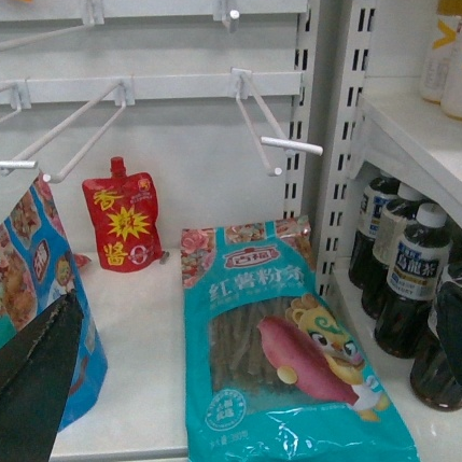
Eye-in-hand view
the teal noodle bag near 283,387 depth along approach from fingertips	7.8 inches
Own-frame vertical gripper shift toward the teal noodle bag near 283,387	Down
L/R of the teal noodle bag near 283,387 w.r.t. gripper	Right
